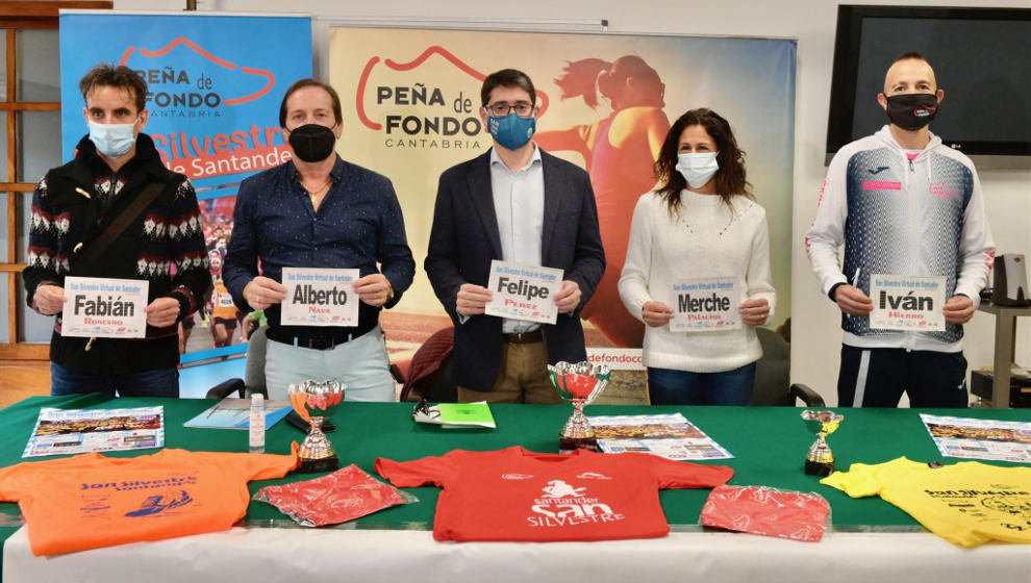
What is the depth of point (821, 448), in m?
1.89
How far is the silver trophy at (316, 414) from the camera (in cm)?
189.0
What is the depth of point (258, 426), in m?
2.00
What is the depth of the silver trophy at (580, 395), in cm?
202.1
